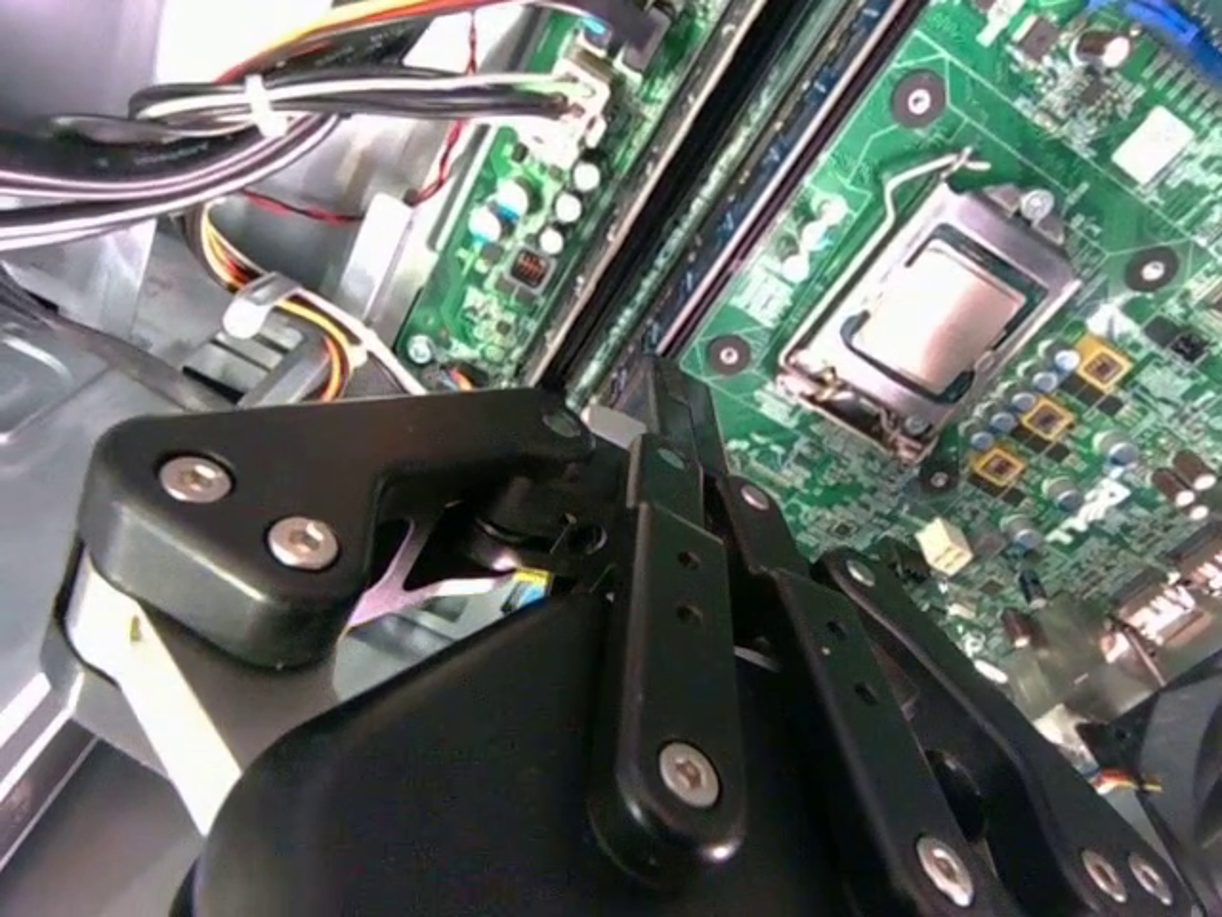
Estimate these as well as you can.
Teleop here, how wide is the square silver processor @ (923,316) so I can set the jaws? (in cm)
6.7cm
